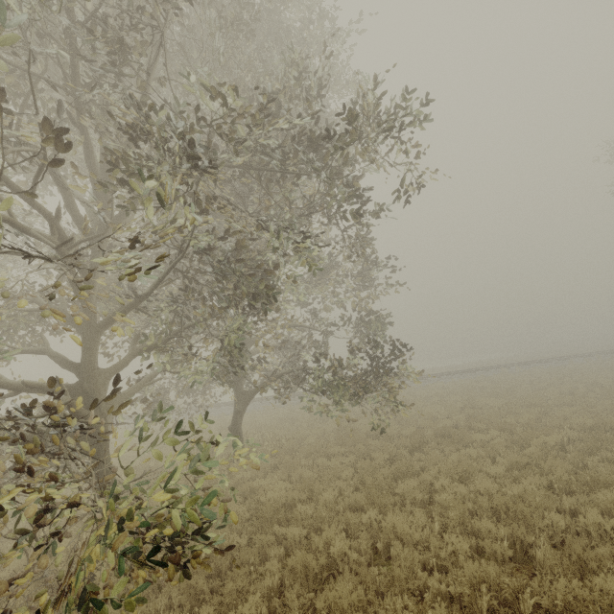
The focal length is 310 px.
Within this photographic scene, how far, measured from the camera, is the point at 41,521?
316 centimetres

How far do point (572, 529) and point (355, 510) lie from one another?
4158 mm

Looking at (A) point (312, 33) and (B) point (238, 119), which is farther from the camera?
(A) point (312, 33)

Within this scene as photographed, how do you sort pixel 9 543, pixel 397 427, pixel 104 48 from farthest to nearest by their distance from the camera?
pixel 397 427 → pixel 9 543 → pixel 104 48

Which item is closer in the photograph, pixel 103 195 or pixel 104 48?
pixel 104 48

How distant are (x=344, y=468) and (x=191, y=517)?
836 centimetres

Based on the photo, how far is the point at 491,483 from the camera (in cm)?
768

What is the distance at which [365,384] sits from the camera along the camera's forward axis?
9.84 meters

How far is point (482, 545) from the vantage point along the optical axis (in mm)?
5227

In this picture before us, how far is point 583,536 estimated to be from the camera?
17.3ft

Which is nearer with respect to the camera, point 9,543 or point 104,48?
point 104,48

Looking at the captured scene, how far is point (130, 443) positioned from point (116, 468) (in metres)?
15.3

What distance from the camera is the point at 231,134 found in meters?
4.36

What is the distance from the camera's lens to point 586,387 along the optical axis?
56.0 ft

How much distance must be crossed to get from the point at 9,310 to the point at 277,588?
8.31 m

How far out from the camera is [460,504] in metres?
6.41

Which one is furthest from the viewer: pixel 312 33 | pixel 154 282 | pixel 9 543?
pixel 312 33

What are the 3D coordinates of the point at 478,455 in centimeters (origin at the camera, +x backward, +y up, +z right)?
(-958, -462, 534)

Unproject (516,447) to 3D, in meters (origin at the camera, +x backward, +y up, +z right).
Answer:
(-9.90, -4.53, 6.76)

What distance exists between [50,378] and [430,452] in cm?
1018

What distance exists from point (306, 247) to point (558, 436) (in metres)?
10.2

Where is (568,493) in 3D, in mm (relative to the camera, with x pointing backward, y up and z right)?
(-7047, -4283, 6001)
